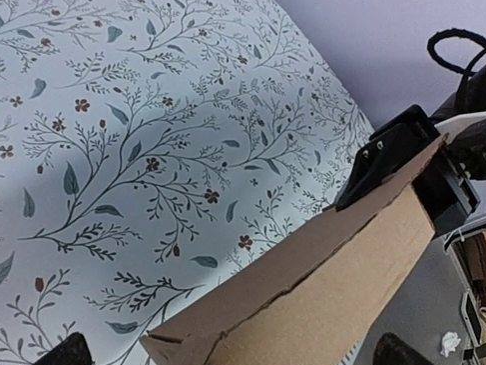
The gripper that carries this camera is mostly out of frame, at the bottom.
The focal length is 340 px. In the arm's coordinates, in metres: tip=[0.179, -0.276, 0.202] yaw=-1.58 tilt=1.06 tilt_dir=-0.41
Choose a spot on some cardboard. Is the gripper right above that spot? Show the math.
Cardboard: at (255, 345)
Where the gripper would land: (200, 358)
Gap right in the image ≈ 0.028 m
Gap up in the image ≈ 0.005 m
Image right, in the arm's axes = (cos(yaw), sin(yaw)) = (cos(-1.58), sin(-1.58)) = (-0.009, -1.000)
Image up, in the arm's axes = (-sin(yaw), cos(yaw)) = (1.000, -0.009)
Move = gap right × image right + gap up × image up = 0.028 × (-0.009, -1.000) + 0.005 × (1.000, -0.009) = (0.005, -0.028) m
New position = tip + move = (0.179, -0.276) + (0.005, -0.028) = (0.184, -0.304) m
Length of the move = √(0.005² + (-0.028)²) = 0.028 m
Lined up (within 0.02 m)? 0.028 ≥ 0.02, so no
